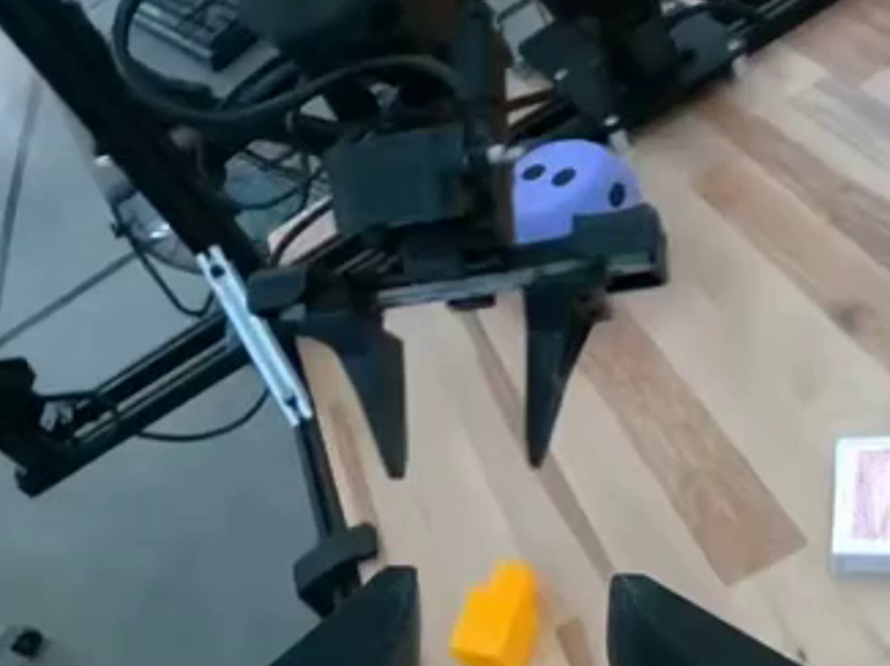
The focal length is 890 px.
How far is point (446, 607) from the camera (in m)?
0.516
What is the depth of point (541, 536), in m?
0.516
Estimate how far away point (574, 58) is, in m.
0.757
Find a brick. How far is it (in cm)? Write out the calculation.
Location: (495, 623)
Edge pixels: (462, 607), (537, 632)
Size in the image = sqrt((537 - 462)^2 + (632 - 607)^2) = 79 px
Physical size: about 4.2 cm
Distance from the camera = focal length * physical size / size in the image = 890 * 4.2 / 79 = 47.3 cm
